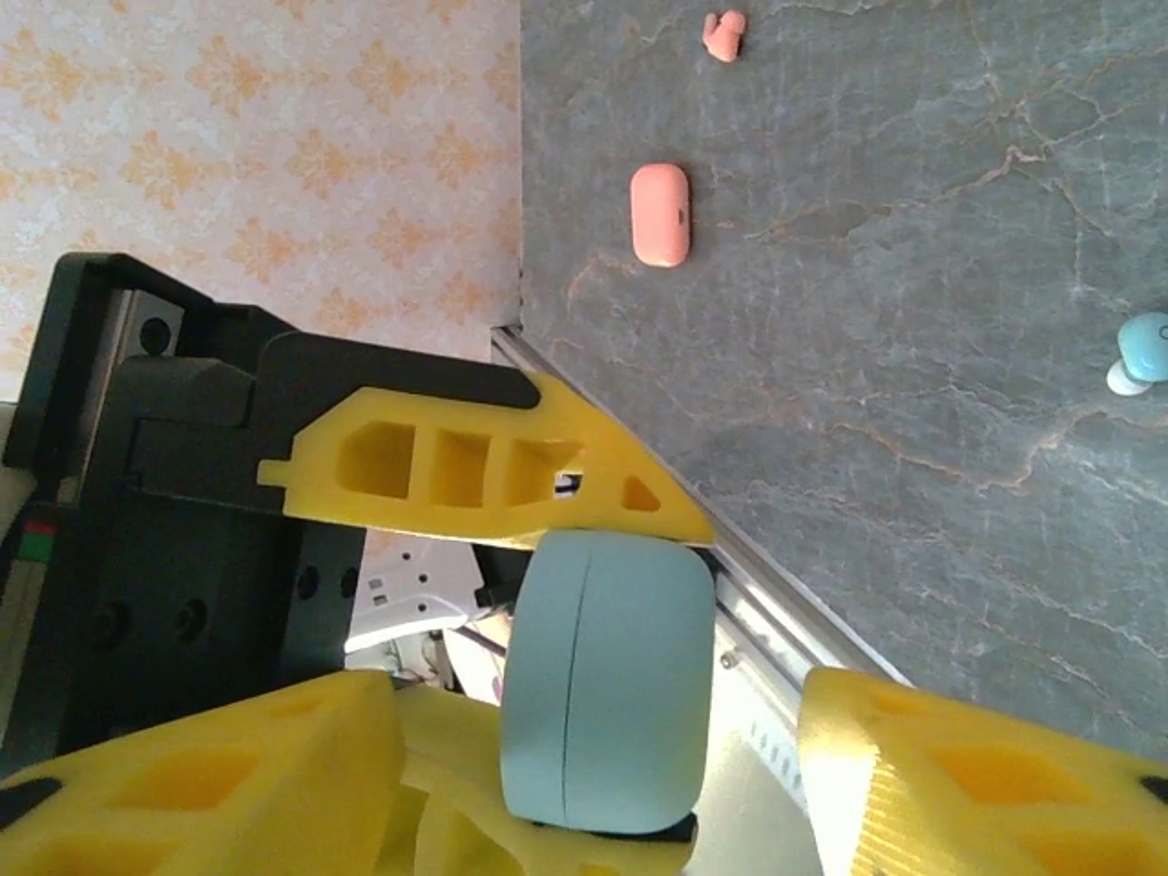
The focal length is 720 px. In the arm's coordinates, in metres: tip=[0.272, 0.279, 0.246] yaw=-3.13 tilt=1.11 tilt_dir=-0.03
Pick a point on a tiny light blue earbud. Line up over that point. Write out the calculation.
Tiny light blue earbud: at (1141, 365)
Going straight down, the gripper lands at: (594, 700)
Offset right in the image ~ -0.048 m, after correcting for the viewing angle (in raw pixels, the point is right of the landing spot)
Offset up in the image ~ 0.000 m
Image right, in the arm's axes = (cos(yaw), sin(yaw)) = (cos(-3.13), sin(-3.13)) = (-1.000, -0.012)
Image up, in the arm's axes = (-sin(yaw), cos(yaw)) = (0.012, -1.000)
Move = offset right * image right + offset up * image up = -0.048 * (-1.000, -0.012) + 0.000 * (0.012, -1.000) = (0.048, 0.001) m
Goal = tip + move = (0.272, 0.279) + (0.048, 0.001) = (0.320, 0.280) m
Length of the move = sqrt(0.048**2 + 0.001**2) = 0.048 m
Lined up before the move (within 0.02 m)? 0.048 >= 0.02, so no
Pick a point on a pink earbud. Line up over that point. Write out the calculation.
Pink earbud: at (723, 31)
Going straight down, the gripper lands at: (594, 700)
Offset right in the image ~ -0.266 m, after correcting for the viewing angle (in raw pixels, the point is right of the landing spot)
Offset up in the image ~ 0.108 m
Image right, in the arm's axes = (cos(yaw), sin(yaw)) = (cos(-3.13), sin(-3.13)) = (-1.000, -0.012)
Image up, in the arm's axes = (-sin(yaw), cos(yaw)) = (0.012, -1.000)
Move = offset right * image right + offset up * image up = -0.266 * (-1.000, -0.012) + 0.108 * (0.012, -1.000) = (0.267, -0.105) m
Goal = tip + move = (0.272, 0.279) + (0.267, -0.105) = (0.539, 0.174) m
Length of the move = sqrt(0.267**2 + (-0.105)**2) = 0.287 m
Lined up before the move (within 0.02 m)? 0.287 >= 0.02, so no
